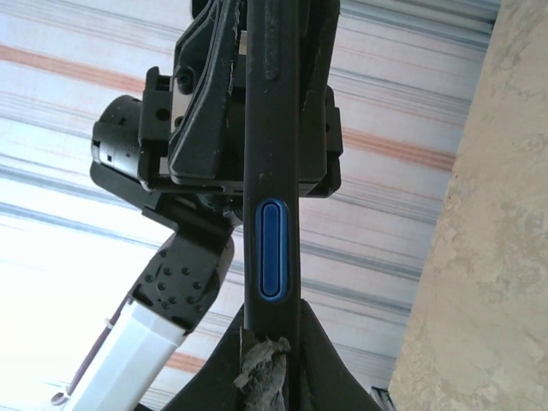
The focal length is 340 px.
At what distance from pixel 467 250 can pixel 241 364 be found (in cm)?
50.1

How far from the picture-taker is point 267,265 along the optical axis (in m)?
0.073

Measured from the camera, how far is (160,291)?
0.275 m

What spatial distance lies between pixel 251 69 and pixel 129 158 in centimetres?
18.3

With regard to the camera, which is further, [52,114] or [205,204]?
[52,114]

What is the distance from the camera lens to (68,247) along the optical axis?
68.0 cm

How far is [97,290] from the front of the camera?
687 mm

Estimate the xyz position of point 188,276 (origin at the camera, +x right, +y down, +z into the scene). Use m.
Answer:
(-0.067, 0.059, 0.270)

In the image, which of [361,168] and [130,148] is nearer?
[130,148]

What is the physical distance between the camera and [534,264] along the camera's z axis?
1.162 feet

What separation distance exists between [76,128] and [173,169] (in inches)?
24.88

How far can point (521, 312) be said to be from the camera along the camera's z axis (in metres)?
0.356

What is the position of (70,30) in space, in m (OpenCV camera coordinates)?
(-0.385, -0.331, 0.640)

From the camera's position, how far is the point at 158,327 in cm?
27.9

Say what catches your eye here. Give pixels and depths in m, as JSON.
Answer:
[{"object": "blue oblong button", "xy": [271, 249], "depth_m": 0.073}, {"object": "frayed grey scrap", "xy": [261, 360], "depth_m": 0.066}]

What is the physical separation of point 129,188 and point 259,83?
20.5cm

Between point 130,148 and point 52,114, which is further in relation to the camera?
point 52,114

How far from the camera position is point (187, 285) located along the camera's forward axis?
27.2cm
